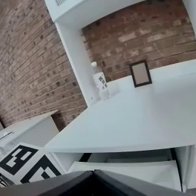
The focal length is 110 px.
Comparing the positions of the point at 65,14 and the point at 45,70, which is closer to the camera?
the point at 65,14

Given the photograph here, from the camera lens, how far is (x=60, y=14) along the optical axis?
0.494 m

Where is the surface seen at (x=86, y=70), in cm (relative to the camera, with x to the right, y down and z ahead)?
(-7.0, -16.8, 68.9)

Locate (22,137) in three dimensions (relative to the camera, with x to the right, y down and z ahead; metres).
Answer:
(-0.568, 0.275, 0.697)

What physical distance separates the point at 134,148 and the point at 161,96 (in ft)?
0.906

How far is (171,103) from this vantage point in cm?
30.9

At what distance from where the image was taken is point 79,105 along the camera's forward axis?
1.007m

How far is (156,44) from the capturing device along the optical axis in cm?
66.1

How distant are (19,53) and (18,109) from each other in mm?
770

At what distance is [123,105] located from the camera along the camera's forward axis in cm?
45.2

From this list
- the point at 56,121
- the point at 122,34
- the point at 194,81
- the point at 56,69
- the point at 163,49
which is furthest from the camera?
the point at 56,121

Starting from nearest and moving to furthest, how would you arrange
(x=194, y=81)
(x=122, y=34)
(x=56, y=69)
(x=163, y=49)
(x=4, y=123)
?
(x=194, y=81), (x=163, y=49), (x=122, y=34), (x=56, y=69), (x=4, y=123)

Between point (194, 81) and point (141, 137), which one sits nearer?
point (141, 137)

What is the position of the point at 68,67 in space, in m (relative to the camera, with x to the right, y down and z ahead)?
(-0.245, -0.258, 0.928)

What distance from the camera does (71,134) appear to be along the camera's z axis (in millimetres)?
343

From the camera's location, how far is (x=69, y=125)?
44.3 centimetres

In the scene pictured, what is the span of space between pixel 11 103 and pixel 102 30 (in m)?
1.556

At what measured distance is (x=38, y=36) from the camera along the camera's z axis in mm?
929

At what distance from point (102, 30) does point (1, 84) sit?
1.626m

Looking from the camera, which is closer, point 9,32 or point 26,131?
point 26,131

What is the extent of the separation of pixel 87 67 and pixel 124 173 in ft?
2.049

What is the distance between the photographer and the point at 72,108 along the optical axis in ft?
3.417

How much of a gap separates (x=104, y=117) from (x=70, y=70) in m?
0.666
